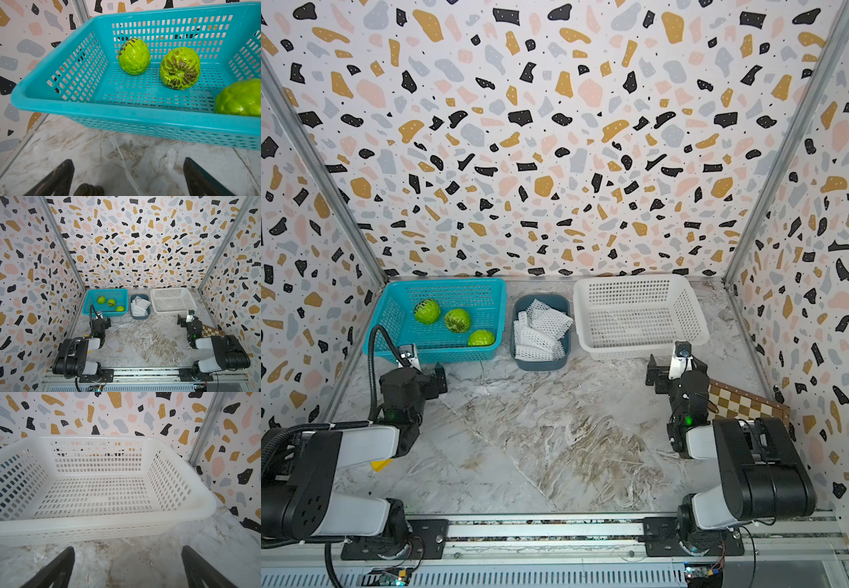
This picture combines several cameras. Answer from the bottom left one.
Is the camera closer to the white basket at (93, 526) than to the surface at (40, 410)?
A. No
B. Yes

B.

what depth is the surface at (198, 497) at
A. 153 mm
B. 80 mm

A.

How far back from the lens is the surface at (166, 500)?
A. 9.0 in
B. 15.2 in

A.

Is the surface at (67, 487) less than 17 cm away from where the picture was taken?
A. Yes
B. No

B.

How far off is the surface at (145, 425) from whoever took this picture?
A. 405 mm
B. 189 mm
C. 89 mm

A.

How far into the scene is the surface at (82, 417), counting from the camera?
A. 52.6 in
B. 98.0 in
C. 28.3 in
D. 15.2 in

D.

